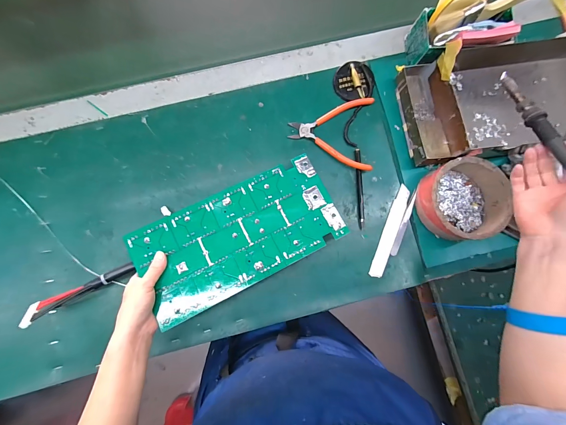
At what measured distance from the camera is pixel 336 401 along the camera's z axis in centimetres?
19.6

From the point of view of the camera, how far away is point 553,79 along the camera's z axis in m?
0.460

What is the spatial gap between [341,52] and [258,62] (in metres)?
0.146

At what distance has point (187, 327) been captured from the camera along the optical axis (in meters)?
0.418

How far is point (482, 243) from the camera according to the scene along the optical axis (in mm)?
440

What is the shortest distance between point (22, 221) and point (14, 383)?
0.236 metres

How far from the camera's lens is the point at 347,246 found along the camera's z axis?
1.461 feet

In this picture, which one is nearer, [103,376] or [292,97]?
[103,376]

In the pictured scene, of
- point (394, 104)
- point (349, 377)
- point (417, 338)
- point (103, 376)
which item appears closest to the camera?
point (349, 377)

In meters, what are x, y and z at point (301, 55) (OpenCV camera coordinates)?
(0.033, -0.275, 0.479)

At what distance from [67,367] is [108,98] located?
435 millimetres

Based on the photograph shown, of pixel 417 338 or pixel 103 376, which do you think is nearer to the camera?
pixel 103 376

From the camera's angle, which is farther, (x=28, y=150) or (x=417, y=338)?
(x=417, y=338)

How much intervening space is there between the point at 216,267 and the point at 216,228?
5.4 cm

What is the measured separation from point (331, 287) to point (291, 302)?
6.8 centimetres

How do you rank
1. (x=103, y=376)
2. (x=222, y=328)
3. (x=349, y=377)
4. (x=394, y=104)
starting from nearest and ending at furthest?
(x=349, y=377)
(x=103, y=376)
(x=222, y=328)
(x=394, y=104)

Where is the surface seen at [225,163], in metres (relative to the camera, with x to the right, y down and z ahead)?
(-0.097, -0.082, 0.457)

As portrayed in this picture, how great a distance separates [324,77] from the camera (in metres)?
0.473

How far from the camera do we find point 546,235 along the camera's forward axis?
303 millimetres

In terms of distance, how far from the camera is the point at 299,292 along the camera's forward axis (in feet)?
1.414

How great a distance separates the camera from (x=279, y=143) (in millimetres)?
457

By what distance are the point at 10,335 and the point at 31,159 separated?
0.272 m

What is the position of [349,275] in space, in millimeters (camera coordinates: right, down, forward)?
(107, 102, 439)
